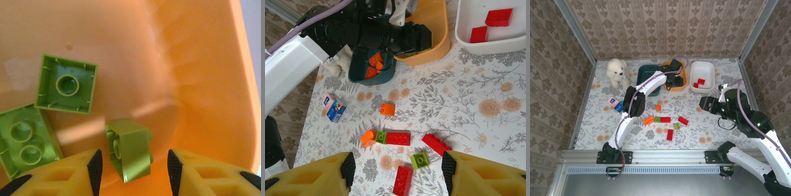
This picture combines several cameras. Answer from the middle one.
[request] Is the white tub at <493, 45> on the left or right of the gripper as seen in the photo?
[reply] It's right for the white tub at <493, 45>.
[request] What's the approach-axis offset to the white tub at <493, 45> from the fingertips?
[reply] Around 260 mm to go.
